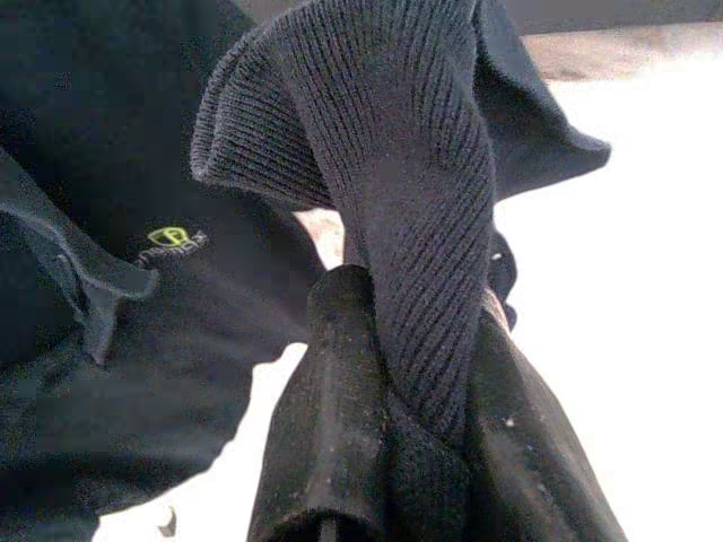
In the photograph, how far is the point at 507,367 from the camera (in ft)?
0.195

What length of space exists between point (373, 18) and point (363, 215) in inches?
1.19

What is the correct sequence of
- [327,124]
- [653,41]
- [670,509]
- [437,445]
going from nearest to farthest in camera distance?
[437,445] → [327,124] → [670,509] → [653,41]

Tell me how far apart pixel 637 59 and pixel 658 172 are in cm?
29.6

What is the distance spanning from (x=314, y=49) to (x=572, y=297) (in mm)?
842

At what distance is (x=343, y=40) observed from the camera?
0.239 feet

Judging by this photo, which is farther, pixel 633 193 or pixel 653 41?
pixel 653 41

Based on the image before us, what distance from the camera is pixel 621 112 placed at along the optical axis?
957mm

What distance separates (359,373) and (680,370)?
885 millimetres

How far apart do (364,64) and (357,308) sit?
3.9cm

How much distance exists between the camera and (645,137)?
0.929 meters

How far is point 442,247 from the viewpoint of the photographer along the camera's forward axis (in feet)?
0.200

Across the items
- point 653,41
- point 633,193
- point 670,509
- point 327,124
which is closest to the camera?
point 327,124

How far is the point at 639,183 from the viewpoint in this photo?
35.09 inches

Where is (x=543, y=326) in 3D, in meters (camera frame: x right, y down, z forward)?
(0.315, 0.101, 0.808)

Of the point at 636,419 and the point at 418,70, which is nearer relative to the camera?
the point at 418,70

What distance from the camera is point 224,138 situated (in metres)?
0.085

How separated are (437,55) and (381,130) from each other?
0.014m

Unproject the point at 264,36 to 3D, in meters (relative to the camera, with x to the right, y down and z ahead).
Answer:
(-0.017, -0.040, 0.079)

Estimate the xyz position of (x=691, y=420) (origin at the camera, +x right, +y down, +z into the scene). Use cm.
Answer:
(52.1, 24.1, 72.6)

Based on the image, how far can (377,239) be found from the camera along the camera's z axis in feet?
0.224

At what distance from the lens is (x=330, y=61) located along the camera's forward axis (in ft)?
0.243

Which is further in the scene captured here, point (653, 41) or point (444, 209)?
point (653, 41)
